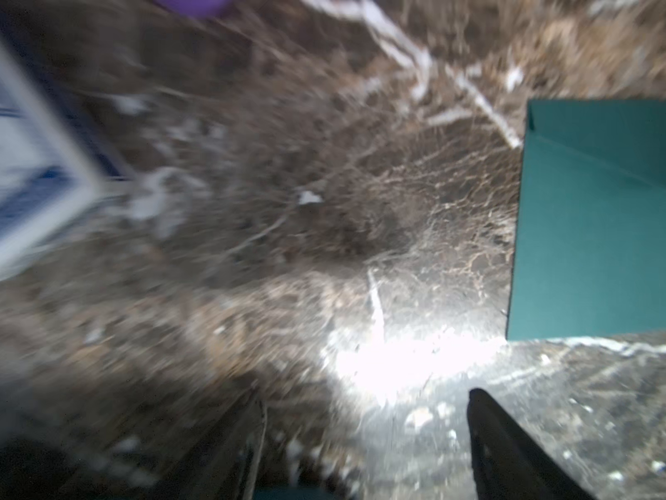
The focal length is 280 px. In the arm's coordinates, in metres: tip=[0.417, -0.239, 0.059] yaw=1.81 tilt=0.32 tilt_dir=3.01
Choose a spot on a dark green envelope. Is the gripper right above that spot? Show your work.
Dark green envelope: at (636, 242)
Going straight down, the gripper lands at: (348, 338)
Offset right in the image ~ 0.147 m
Offset up in the image ~ 0.040 m
Image right, in the arm's axes = (cos(yaw), sin(yaw)) = (cos(1.81), sin(1.81)) = (-0.237, 0.972)
Image up, in the arm's axes = (-sin(yaw), cos(yaw)) = (-0.972, -0.237)
Move = offset right * image right + offset up * image up = 0.147 * (-0.237, 0.972) + 0.040 * (-0.972, -0.237) = (-0.074, 0.133) m
Goal = tip + move = (0.417, -0.239) + (-0.074, 0.133) = (0.343, -0.106) m
Distance to move = sqrt((-0.074)**2 + 0.133**2) = 0.152 m
Lined up (within 0.02 m)? 0.152 >= 0.02, so no
